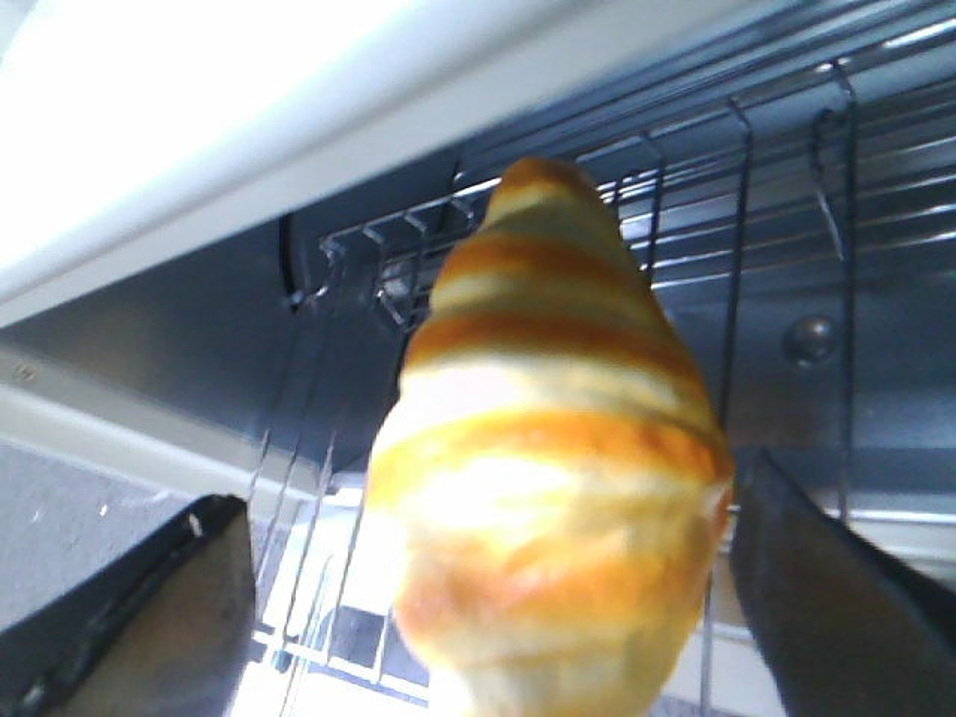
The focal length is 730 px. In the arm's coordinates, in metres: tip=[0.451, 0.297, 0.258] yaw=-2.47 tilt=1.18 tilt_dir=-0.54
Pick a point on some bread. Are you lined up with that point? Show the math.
Bread: pixel (553, 463)
Spot straight below the gripper: (537, 564)
Error right in the picture: about 0.009 m
Error up in the picture: about 0.013 m
Picture right, in the arm's axes = (cos(yaw), sin(yaw)) = (cos(-2.47), sin(-2.47)) = (-0.783, -0.622)
Picture up, in the arm's axes = (-sin(yaw), cos(yaw)) = (0.622, -0.783)
Move = error right * picture right + error up * picture up = 0.009 * (-0.783, -0.622) + 0.013 * (0.622, -0.783) = (0.001, -0.016) m
Goal = tip + move = (0.451, 0.297) + (0.001, -0.016) = (0.452, 0.281) m
Length of the move = sqrt(0.001^2 + (-0.016)^2) = 0.016 m
Lined up (within 0.02 m)? 0.016 < 0.02, so yes
